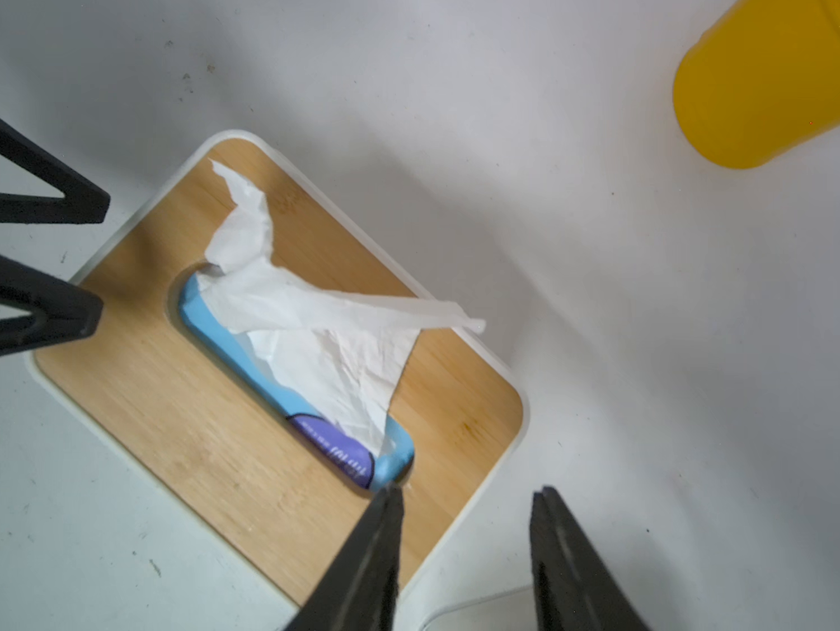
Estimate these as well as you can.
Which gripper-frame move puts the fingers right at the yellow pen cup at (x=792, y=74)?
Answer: right 17.9 cm, up 9.6 cm and forward 17.2 cm
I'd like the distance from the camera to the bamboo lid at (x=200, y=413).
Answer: approximately 14.5 cm
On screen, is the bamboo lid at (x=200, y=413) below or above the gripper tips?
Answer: above
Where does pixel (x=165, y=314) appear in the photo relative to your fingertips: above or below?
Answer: above
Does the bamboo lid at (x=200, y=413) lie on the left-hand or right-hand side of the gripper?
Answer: left
